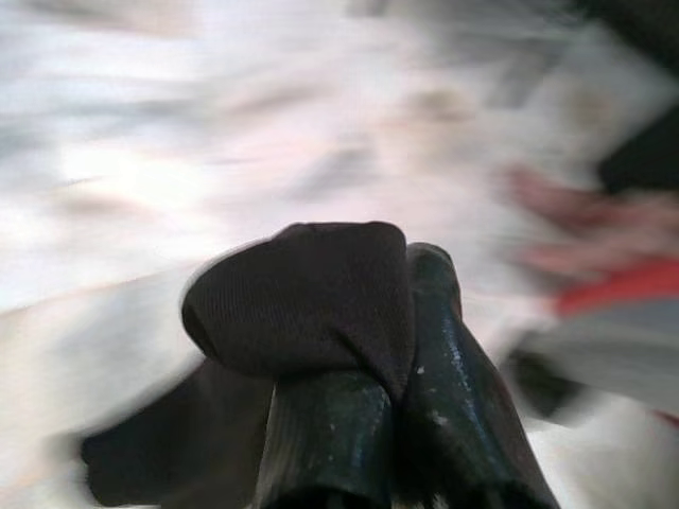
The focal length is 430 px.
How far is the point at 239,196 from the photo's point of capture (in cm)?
81.1

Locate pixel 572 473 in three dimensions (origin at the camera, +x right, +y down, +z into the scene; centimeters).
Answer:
(51.1, 47.6, 92.7)

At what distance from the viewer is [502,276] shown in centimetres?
85.9

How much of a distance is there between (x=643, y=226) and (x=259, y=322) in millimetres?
1039

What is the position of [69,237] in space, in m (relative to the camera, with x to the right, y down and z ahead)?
(-0.477, -0.032, 0.765)

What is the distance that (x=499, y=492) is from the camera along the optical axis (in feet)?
0.221

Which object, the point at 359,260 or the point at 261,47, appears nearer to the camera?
the point at 359,260

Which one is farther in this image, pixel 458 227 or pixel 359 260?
pixel 458 227

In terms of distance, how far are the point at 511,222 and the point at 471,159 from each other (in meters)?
0.160

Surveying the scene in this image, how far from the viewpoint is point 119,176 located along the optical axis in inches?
31.38

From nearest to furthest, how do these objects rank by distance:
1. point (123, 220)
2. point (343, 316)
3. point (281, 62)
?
point (343, 316), point (123, 220), point (281, 62)

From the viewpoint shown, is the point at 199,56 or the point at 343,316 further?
the point at 199,56

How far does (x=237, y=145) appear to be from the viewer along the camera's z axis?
2.748 ft

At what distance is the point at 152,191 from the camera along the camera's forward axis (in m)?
0.796

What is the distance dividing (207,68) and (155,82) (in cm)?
10.6

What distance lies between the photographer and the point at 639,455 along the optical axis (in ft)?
3.257

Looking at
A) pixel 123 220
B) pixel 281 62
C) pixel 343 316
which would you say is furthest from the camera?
pixel 281 62

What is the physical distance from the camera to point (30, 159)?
31.00 inches

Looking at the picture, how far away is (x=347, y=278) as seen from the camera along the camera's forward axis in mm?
65

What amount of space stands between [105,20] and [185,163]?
36.3 cm

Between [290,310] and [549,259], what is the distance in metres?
0.955

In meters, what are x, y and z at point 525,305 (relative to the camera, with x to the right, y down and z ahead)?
(0.374, 0.102, 0.852)

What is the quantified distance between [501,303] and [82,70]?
36.92 inches
